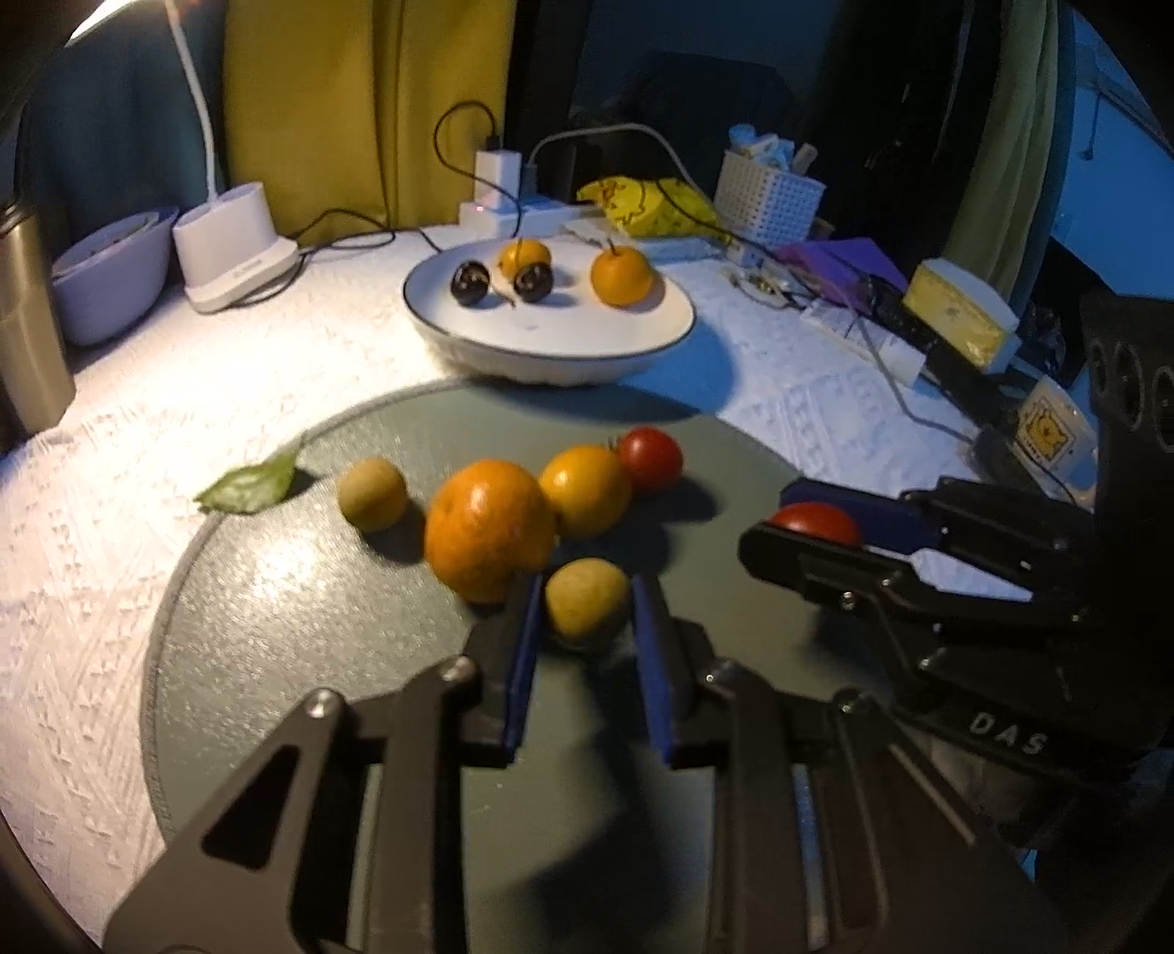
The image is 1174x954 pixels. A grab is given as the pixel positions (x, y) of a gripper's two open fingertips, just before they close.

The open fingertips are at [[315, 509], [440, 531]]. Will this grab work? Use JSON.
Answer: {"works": true}

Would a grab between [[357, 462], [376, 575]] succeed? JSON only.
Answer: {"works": true}

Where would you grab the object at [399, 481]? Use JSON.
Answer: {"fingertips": [[332, 576], [416, 454]]}

